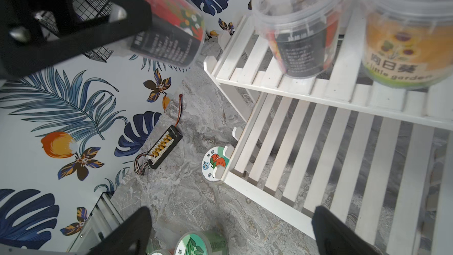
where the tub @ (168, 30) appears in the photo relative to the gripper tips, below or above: above
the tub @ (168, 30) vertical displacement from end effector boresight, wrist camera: up 8.6 centimetres
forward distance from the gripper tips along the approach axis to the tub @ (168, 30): 8.9 centimetres
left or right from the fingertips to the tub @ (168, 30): left
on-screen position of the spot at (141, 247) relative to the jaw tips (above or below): below
